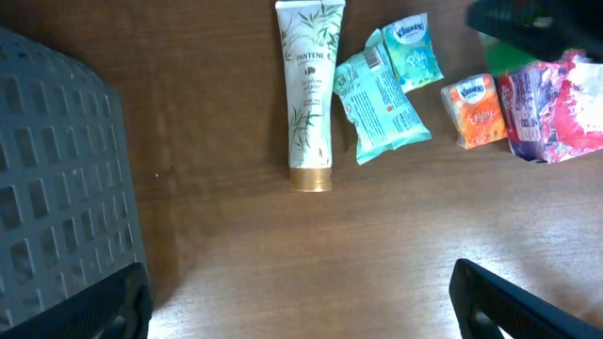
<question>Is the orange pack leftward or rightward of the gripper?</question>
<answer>right</answer>
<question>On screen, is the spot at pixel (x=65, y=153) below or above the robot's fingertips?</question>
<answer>above</answer>
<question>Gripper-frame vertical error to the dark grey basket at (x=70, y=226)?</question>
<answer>7.5 cm down</answer>
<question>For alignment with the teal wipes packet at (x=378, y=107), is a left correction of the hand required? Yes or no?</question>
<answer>no</answer>
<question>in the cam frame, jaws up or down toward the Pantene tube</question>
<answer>up</answer>
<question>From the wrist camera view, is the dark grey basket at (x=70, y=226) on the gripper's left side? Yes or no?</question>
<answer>yes</answer>
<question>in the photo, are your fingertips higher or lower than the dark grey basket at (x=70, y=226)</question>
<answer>lower</answer>
